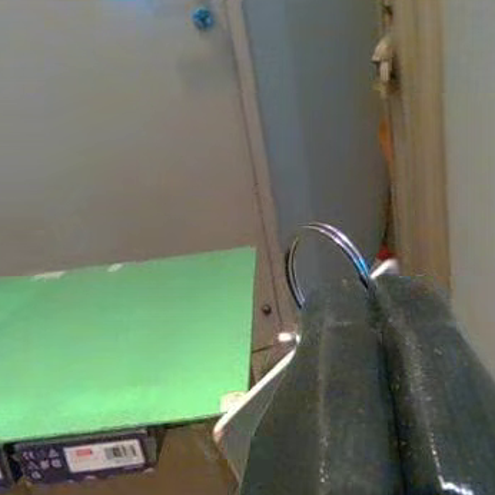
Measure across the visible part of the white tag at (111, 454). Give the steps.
Actual span ≈ 7.5 cm
Opposite edges: (67, 460), (142, 451)
Apparent span = √((142 - 67)² + (460 - 451)²) = 76 px
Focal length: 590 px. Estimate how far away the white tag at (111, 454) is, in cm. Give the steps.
Distance = focal length · actual span / apparent span = 590 · 7.5 / 76 = 58.2 cm
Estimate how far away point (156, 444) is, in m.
0.584
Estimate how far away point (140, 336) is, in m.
0.729
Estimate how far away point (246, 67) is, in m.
1.327
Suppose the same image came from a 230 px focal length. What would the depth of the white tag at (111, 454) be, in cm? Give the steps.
Distance = focal length · actual span / apparent span = 230 · 7.5 / 76 = 22.7 cm
